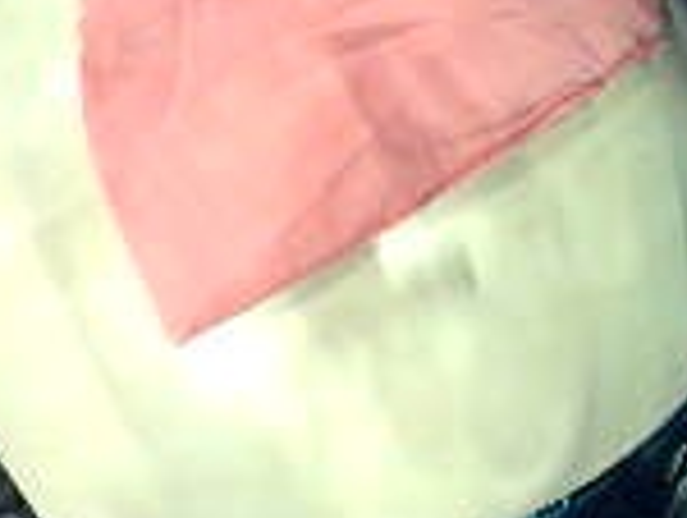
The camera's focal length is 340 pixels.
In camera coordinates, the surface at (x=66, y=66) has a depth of 17.0 cm.
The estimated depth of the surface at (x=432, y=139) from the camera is 19.1 cm.
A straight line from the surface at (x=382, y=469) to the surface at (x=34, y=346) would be 28.3 cm long.
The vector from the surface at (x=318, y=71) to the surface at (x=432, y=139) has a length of 6.7 cm.
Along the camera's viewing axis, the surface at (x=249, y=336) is 20.5 cm out.
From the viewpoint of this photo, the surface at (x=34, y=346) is 17.9 cm away.
